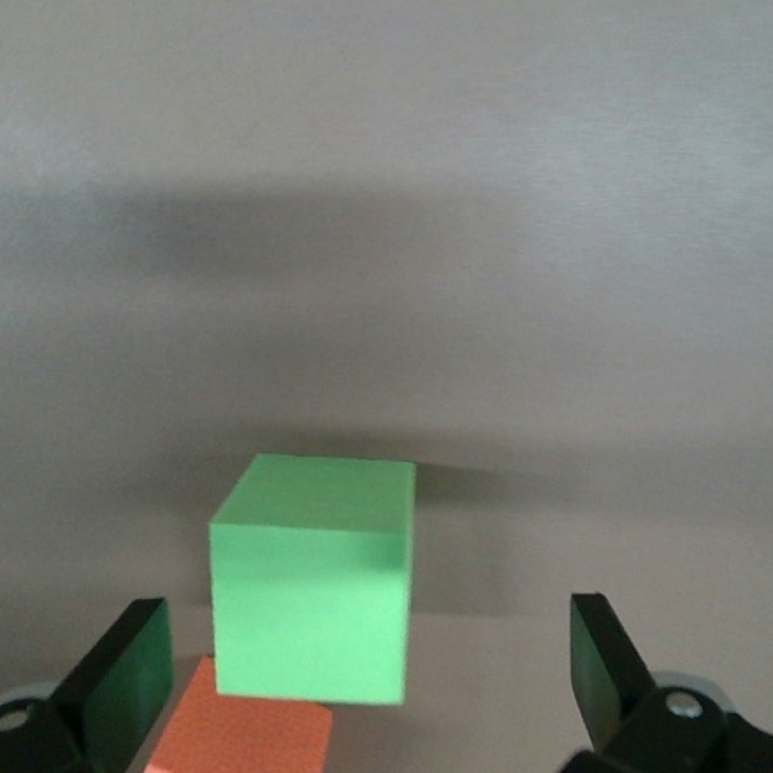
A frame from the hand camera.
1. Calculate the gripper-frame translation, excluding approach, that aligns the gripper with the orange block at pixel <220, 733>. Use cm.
left 6 and down 10
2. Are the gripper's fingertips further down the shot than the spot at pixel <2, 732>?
no
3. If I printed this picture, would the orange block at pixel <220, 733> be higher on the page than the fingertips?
no
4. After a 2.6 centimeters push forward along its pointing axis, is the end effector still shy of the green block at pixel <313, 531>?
yes
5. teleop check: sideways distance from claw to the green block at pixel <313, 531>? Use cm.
left 2
